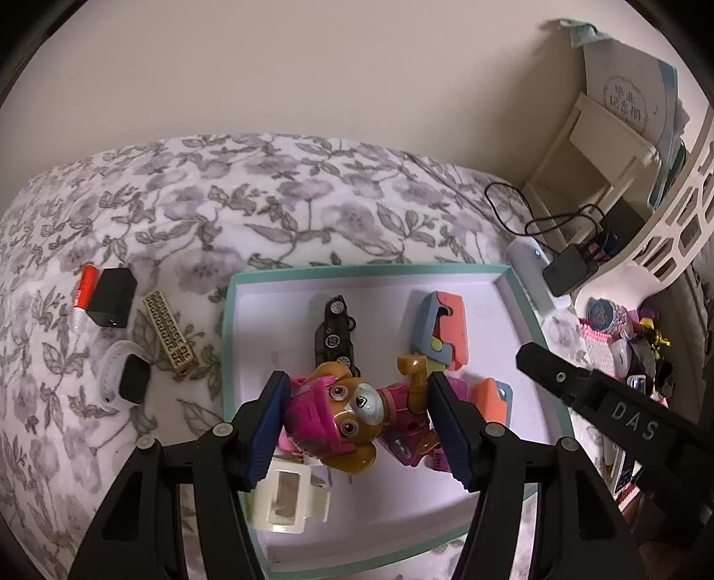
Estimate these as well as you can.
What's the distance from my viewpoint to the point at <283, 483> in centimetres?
14.2

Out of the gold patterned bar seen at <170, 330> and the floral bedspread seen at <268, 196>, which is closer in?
gold patterned bar

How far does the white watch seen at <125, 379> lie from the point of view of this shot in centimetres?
14.4

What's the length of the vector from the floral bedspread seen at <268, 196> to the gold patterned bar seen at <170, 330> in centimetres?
19.3

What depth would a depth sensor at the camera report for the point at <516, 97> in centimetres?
33.9

